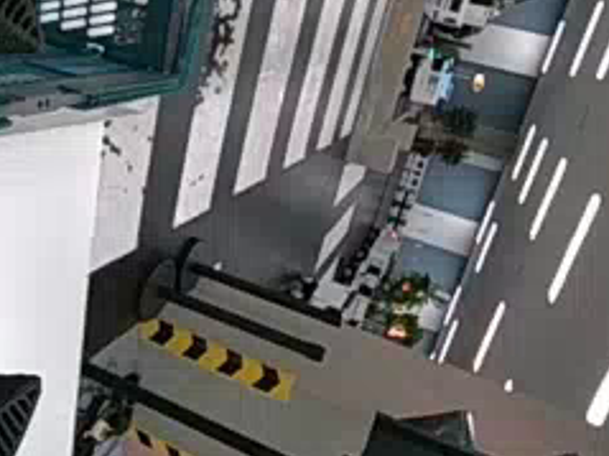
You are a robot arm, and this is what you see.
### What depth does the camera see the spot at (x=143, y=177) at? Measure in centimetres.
Roughly 224.2 cm from the viewpoint.

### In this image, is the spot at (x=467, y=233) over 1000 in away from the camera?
nope

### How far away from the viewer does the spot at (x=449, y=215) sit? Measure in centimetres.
Approximately 1503.8 cm.

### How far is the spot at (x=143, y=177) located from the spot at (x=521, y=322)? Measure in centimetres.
Somewhere around 624.6 cm.

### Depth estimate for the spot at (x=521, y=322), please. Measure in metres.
Somewhere near 7.303 m.

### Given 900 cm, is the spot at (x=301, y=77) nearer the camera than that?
yep

